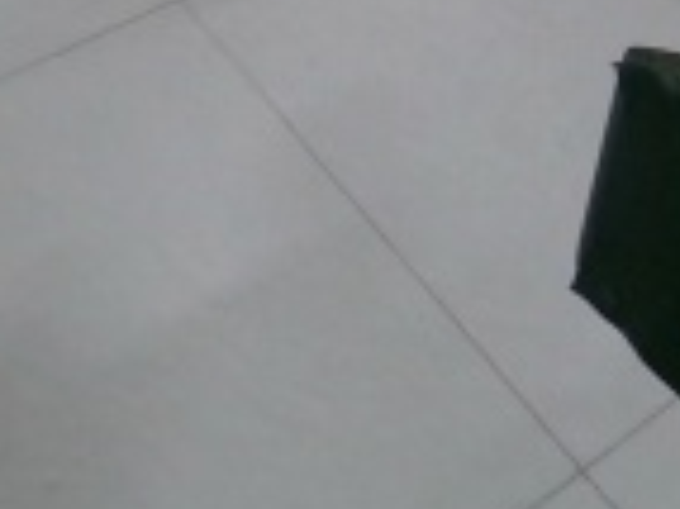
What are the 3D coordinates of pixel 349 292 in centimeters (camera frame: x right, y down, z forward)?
(0.1, 0.5, 15.2)

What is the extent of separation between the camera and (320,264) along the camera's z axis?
0.152 meters

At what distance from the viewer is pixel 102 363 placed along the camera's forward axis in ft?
0.447

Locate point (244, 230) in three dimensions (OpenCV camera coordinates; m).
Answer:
(-0.014, -0.003, 0.152)

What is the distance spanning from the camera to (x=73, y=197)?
146 millimetres

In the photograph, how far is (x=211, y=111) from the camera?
0.521 ft

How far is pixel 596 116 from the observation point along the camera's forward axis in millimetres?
178

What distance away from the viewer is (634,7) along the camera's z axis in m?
0.193

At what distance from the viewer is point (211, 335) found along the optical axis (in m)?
0.143

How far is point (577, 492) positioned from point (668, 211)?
0.062m

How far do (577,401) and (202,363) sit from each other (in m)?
0.052

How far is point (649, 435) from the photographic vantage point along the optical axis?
0.154m

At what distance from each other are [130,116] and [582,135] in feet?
0.236

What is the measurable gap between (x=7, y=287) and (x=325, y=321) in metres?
0.045

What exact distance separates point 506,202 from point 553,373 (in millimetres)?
27

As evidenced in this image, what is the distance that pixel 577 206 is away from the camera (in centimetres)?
16.9

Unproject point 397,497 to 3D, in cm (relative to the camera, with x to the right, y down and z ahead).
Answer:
(0.6, 3.1, 14.0)
